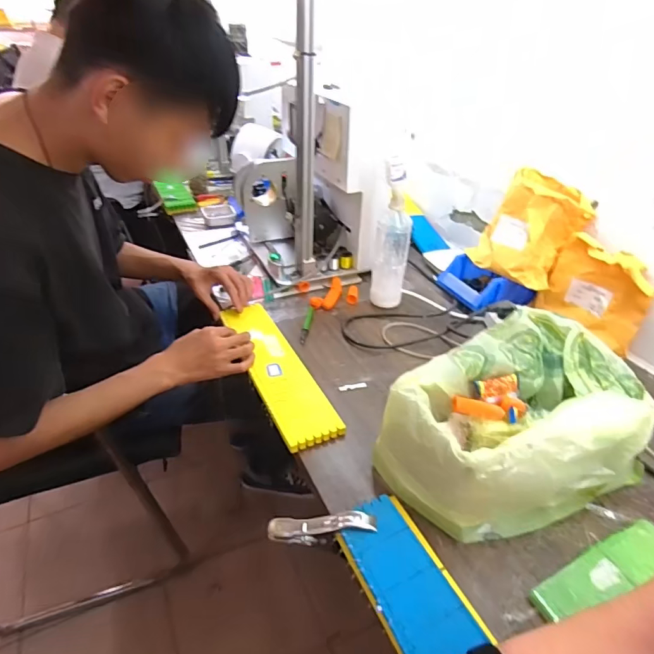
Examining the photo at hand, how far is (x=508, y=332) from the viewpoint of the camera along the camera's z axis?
62.4 cm

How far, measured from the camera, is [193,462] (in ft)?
4.497

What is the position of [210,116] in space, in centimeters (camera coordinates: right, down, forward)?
(-15.3, -27.8, 59.2)

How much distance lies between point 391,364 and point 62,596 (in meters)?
1.016

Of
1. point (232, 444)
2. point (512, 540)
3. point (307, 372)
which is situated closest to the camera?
point (512, 540)

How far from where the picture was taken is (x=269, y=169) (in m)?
0.966

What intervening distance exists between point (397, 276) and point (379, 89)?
0.576 metres

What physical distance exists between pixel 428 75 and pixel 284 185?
42.7cm

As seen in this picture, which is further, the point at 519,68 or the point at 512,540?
the point at 519,68

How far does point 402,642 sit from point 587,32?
903 mm

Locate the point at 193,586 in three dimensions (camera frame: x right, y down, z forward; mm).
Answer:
(-315, 613, 1063)

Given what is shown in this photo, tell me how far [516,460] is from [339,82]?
1.054m

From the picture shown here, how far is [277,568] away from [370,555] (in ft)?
2.575

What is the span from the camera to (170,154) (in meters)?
0.611

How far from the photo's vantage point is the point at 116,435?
79.8cm

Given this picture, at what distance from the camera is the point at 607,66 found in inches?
28.00

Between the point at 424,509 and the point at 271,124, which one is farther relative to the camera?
the point at 271,124

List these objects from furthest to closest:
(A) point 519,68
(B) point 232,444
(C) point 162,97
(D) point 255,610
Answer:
(B) point 232,444
(D) point 255,610
(A) point 519,68
(C) point 162,97

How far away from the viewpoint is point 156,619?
3.283 feet

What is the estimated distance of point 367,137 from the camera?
118.7 centimetres

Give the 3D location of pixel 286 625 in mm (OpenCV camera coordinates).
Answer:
(-92, 687, 1033)

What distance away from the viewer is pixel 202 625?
1006 mm

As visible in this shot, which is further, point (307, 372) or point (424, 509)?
point (307, 372)
